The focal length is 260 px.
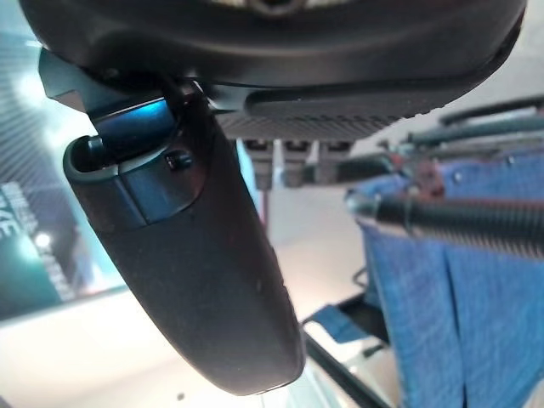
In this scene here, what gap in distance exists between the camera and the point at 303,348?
8.8cm

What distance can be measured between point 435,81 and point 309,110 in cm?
2.7

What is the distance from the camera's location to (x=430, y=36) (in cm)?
4.6

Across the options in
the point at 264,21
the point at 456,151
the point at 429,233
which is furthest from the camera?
the point at 456,151

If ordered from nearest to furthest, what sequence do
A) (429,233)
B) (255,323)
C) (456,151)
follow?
(255,323) < (429,233) < (456,151)

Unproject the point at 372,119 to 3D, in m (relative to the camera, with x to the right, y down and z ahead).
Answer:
(0.028, -0.026, 0.071)

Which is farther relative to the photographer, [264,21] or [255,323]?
[255,323]

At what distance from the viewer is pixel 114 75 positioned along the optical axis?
53 mm

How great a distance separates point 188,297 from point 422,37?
7.4 cm

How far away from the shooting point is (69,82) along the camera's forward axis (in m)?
0.052

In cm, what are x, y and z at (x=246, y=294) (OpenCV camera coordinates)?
(-0.7, 2.2, 6.8)

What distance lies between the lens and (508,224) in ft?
0.428

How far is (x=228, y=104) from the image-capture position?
6.5cm

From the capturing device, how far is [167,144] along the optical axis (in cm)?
5.3

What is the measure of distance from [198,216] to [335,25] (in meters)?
0.045

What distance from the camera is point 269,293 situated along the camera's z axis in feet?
0.234

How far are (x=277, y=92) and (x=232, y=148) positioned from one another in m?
0.017

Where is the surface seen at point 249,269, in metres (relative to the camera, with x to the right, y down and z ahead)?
(-0.006, 0.015, 0.066)

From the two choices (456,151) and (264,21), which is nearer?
(264,21)

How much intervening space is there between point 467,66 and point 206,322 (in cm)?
8.5

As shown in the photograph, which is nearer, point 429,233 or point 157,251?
point 157,251

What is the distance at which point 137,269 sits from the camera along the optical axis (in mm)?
61
